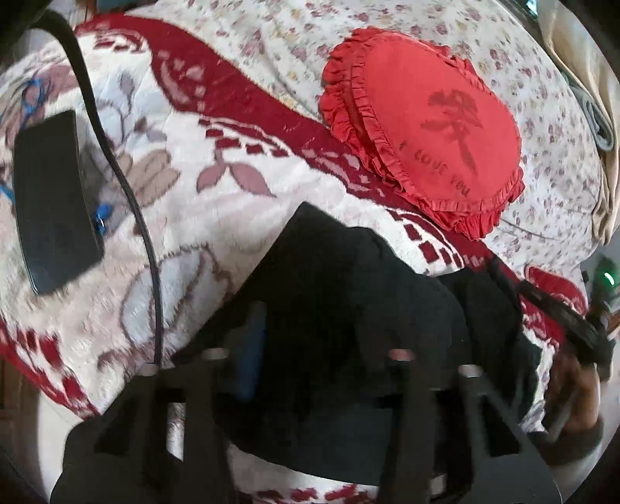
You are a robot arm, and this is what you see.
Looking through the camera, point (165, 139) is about 207mm away.
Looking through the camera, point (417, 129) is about 267mm away.
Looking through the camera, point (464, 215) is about 335mm away.
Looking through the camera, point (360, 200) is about 248mm away.
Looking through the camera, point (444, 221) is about 304mm away.
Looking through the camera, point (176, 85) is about 210mm away.
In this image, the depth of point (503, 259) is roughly 460mm.
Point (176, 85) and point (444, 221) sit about 408mm from each other.
